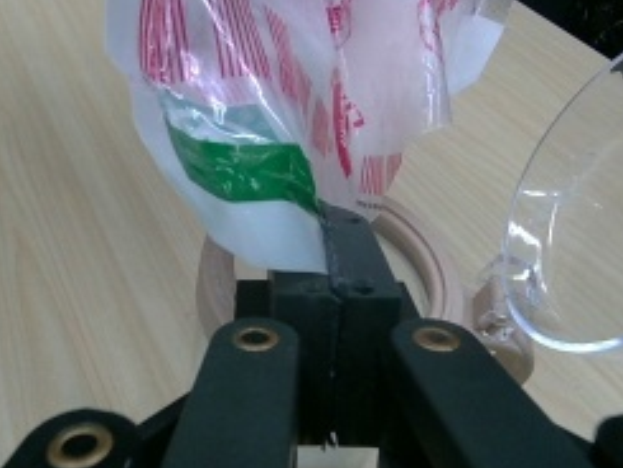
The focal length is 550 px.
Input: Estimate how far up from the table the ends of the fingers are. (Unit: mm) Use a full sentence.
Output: To bring its tips level with the table, the hand must descend 134mm.
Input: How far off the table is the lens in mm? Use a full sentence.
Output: The camera is 218mm above the table.
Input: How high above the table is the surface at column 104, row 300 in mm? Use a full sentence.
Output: Relative to the table, the height of the surface at column 104, row 300 is 0mm.
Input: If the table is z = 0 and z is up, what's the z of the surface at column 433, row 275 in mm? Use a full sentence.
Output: The surface at column 433, row 275 is 90mm above the table.
